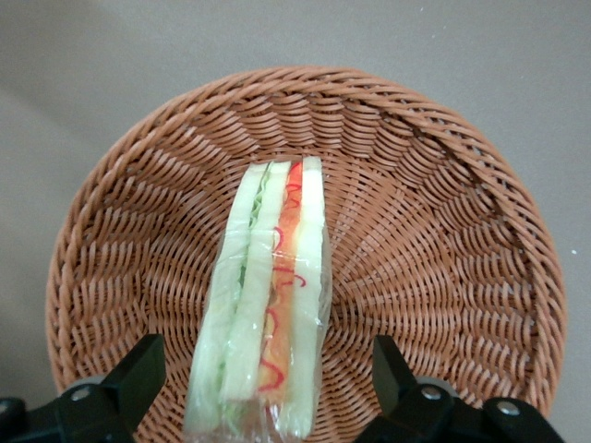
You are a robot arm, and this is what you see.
Suppose the picture is shown in a mirror. Does the basket near (443, 232) then appear on the left?
=> yes
Which side edge of the image is the basket near (443, 232) not close to, left or right?
=> left
